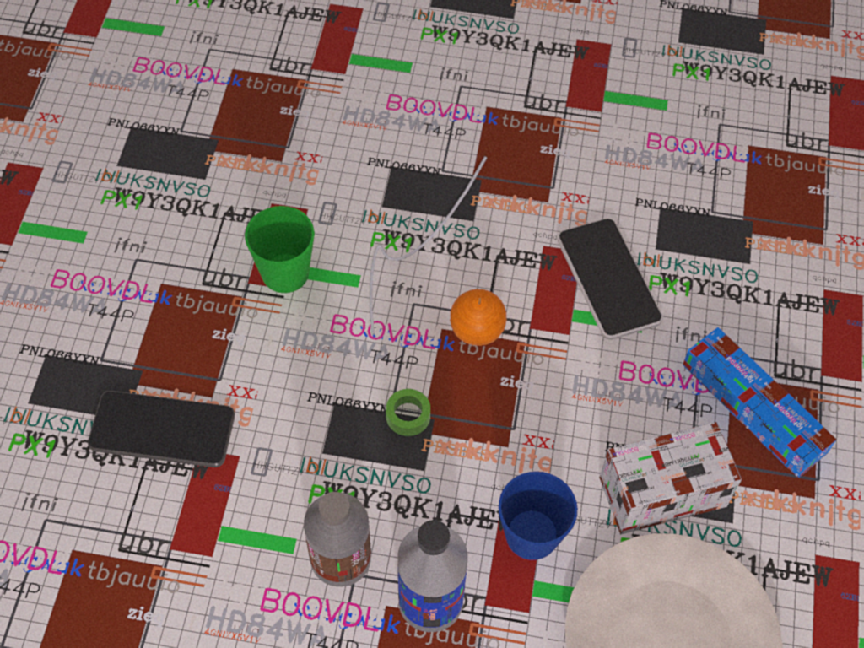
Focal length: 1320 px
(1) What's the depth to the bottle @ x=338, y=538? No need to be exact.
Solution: around 1.3 metres
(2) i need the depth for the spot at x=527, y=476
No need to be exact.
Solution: around 1.4 metres
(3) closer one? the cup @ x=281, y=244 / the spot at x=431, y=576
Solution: the spot at x=431, y=576
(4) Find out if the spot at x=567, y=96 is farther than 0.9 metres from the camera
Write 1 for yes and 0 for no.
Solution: 1
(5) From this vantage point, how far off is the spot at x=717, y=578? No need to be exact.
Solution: around 1.4 metres
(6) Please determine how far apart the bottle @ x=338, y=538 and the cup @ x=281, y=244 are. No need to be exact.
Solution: around 0.4 metres
